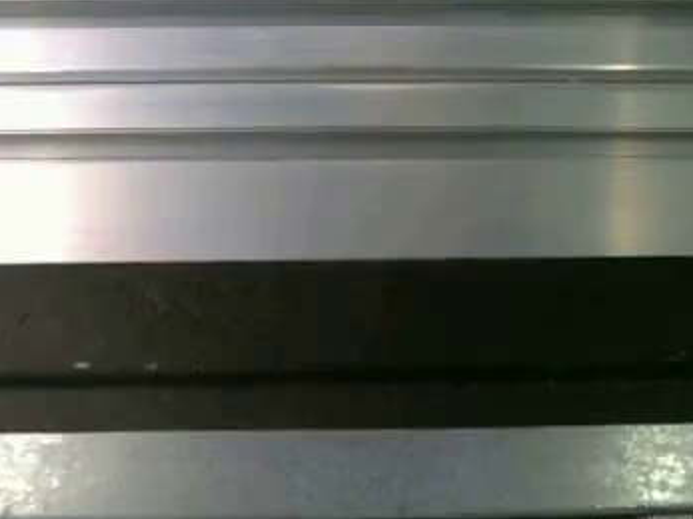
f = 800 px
the spot at (x=60, y=112) z distance from camera:
0.234 m
the spot at (x=490, y=54) z distance from camera:
0.238 m
the spot at (x=502, y=138) z distance from camera:
0.239 m
